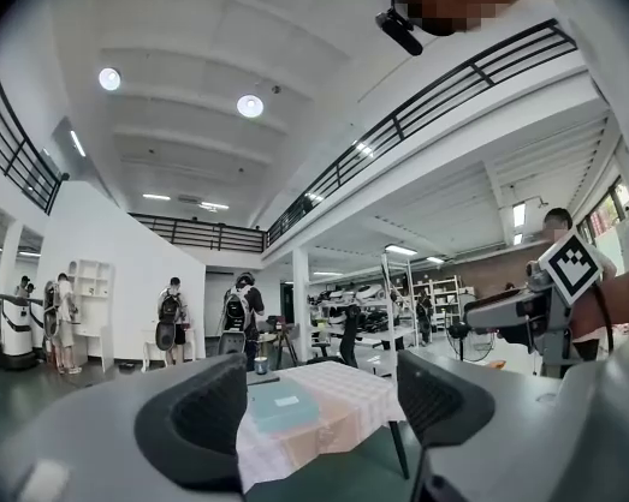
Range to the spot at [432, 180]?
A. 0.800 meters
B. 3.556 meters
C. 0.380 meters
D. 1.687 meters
D
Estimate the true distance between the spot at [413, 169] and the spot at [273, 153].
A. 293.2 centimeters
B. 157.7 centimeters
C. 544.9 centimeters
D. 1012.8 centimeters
C
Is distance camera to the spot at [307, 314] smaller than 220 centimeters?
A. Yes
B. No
B
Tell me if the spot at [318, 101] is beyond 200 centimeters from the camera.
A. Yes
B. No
A
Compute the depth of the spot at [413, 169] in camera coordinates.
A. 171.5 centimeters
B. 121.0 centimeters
A
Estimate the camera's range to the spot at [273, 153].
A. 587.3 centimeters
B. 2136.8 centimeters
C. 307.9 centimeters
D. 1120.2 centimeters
A
